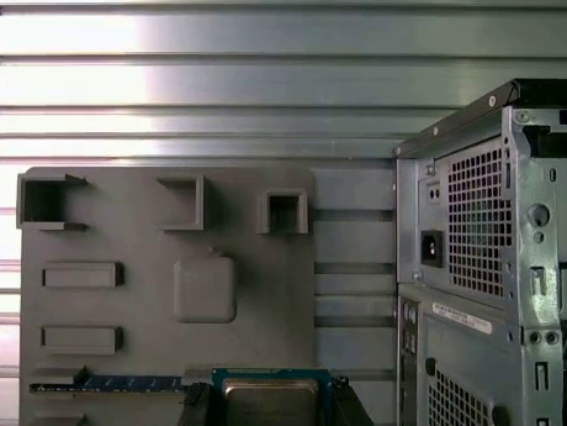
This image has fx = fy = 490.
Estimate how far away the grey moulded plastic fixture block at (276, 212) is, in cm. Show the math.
Real span ≈ 3.3 cm
Edges: (258, 212), (307, 212)
Apparent span = 307 - 258 = 49 px
Depth = focal length × real span / apparent span = 490 × 3.3 / 49 = 33.0 cm
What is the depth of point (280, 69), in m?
0.376
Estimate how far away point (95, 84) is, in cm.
37.7
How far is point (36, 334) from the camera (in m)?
0.357
